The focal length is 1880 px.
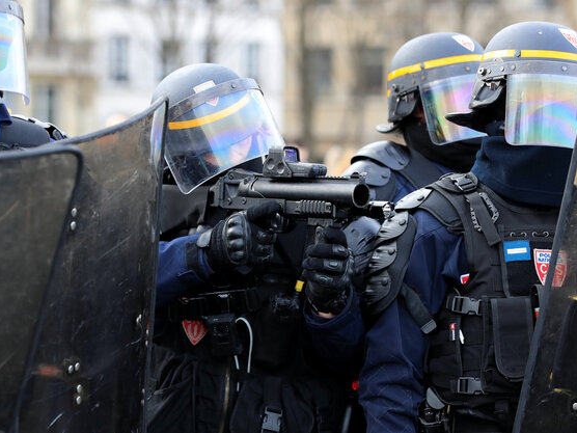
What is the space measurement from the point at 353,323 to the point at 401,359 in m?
0.24

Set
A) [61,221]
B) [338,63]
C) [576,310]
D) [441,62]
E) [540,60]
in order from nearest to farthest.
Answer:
[61,221] → [576,310] → [540,60] → [441,62] → [338,63]

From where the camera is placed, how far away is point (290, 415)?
6383 mm

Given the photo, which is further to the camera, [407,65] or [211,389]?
[407,65]

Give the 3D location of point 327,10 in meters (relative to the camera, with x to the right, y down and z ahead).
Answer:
(1.12, -5.89, 53.79)

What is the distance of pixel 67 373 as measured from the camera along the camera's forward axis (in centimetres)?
447

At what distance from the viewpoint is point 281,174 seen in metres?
5.95

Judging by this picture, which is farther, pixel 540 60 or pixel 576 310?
pixel 540 60

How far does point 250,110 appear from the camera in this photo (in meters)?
6.84

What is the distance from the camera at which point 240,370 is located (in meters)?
6.59

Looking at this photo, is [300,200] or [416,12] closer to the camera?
[300,200]

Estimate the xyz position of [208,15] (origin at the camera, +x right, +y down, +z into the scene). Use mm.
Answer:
(-2408, -6029, 56178)

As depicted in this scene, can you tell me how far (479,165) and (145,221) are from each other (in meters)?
1.76

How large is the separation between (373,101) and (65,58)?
11218 mm

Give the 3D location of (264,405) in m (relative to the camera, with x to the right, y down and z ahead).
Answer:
(-0.08, 0.65, 6.45)

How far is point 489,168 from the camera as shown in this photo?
614cm

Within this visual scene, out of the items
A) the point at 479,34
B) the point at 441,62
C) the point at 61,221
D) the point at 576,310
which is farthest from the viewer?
the point at 479,34

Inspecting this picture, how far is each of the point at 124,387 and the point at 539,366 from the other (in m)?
1.10

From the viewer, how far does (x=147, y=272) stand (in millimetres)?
4936

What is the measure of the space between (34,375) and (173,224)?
2.76 metres

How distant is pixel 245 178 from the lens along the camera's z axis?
629 cm

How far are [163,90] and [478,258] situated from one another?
5.64 ft

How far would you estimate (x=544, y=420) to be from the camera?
501 cm
